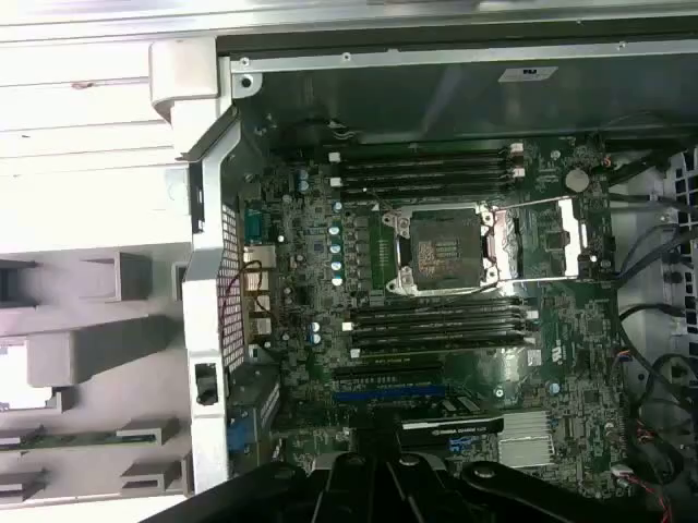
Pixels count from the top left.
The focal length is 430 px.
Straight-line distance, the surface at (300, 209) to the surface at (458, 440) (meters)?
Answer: 0.227 meters
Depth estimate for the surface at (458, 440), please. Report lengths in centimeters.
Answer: 34.4 centimeters
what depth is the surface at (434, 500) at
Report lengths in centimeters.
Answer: 8.8 centimeters
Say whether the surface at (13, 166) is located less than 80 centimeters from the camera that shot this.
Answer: yes
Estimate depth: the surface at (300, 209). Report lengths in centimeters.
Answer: 36.0 centimeters
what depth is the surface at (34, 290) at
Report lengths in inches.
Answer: 14.3 inches
